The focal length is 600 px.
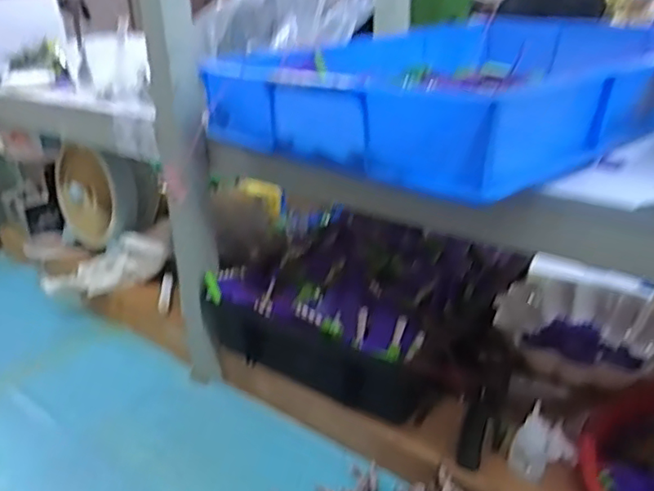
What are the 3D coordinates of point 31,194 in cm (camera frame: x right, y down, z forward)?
(-60.2, -10.3, 118.8)

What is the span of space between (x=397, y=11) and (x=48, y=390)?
30.22 inches

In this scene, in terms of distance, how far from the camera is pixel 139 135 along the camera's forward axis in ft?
2.67

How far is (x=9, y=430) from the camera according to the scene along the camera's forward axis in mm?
758

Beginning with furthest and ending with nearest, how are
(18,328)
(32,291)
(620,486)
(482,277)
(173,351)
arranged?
(32,291)
(18,328)
(173,351)
(482,277)
(620,486)

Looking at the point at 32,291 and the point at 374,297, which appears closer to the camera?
the point at 374,297

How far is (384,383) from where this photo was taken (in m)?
0.66

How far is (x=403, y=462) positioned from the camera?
0.65 m

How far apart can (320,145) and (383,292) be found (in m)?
0.25

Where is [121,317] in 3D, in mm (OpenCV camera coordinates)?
(-344, 120, 974)

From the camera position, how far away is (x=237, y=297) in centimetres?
73.7

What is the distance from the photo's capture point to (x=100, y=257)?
104.5 centimetres

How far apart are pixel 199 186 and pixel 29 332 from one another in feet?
1.58

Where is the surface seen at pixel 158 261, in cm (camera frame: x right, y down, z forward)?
(-28.4, 2.6, 99.3)

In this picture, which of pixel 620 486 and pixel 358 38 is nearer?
pixel 620 486

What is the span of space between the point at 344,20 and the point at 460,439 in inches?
20.48

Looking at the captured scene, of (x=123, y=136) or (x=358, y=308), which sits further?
(x=123, y=136)

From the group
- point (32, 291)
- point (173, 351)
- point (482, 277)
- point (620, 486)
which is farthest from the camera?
point (32, 291)

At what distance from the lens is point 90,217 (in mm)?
1074

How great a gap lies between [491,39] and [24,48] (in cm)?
90.5

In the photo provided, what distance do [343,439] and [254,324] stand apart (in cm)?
17.5

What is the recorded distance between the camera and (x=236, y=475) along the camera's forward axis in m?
0.68

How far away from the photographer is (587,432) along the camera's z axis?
63.0cm
